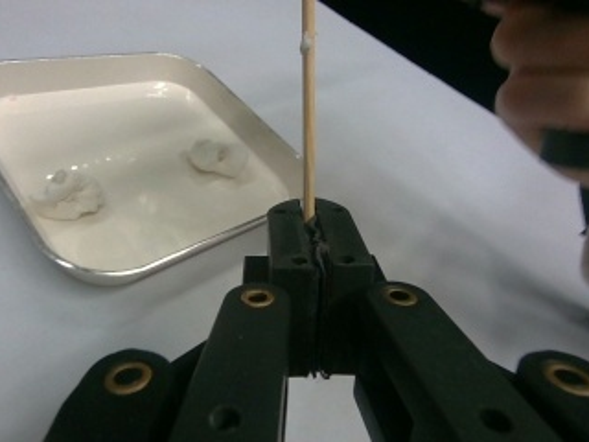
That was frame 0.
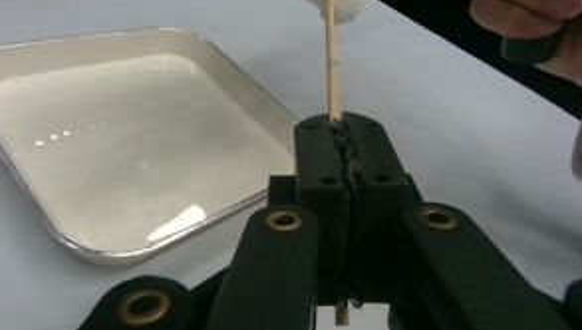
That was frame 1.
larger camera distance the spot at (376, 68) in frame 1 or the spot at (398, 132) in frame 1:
the spot at (376, 68) in frame 1
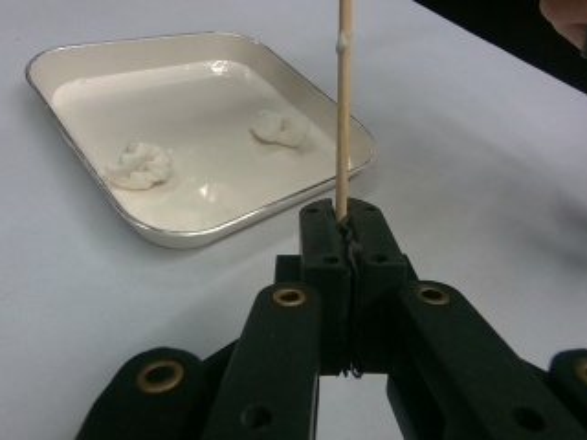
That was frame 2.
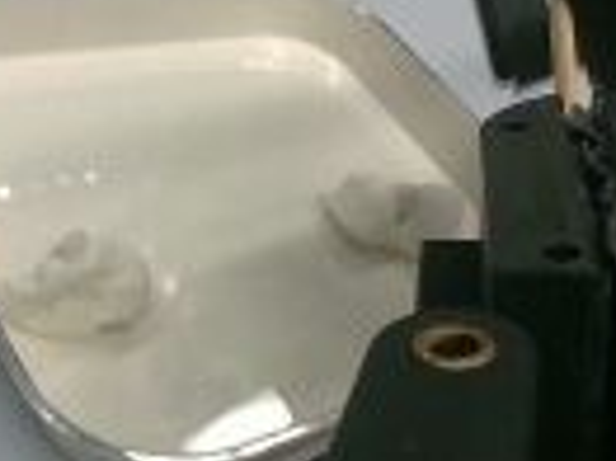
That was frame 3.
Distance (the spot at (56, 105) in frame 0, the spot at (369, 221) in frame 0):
7.8 inches
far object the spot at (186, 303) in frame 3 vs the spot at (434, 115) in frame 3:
the spot at (434, 115) in frame 3
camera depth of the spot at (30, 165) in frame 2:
7.2 inches
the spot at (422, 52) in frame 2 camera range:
15.8 inches
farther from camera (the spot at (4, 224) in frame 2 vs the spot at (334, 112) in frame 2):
the spot at (334, 112) in frame 2
